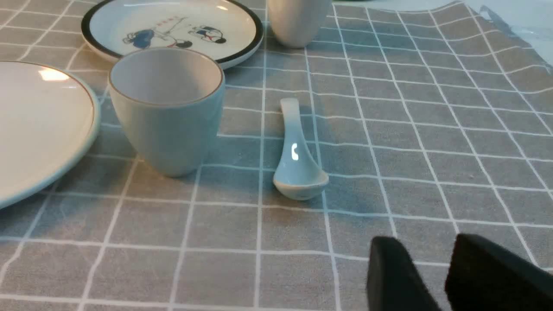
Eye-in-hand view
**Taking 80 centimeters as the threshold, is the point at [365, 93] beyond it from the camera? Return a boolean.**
False

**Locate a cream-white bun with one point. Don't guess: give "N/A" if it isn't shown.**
N/A

